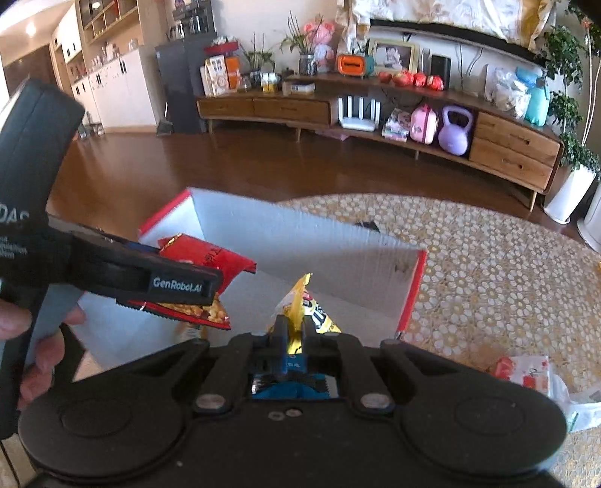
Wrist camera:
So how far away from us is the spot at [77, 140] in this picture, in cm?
Roughly 332.1 cm.
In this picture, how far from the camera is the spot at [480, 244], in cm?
Roughly 36.6 cm.
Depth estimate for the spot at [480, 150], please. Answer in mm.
Roughly 1149 mm.
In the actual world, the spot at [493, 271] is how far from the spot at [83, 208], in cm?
Roughly 226.2 cm.
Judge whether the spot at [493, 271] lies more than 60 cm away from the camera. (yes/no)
No.
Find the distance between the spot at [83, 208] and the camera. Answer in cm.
Roughly 160.4 cm.
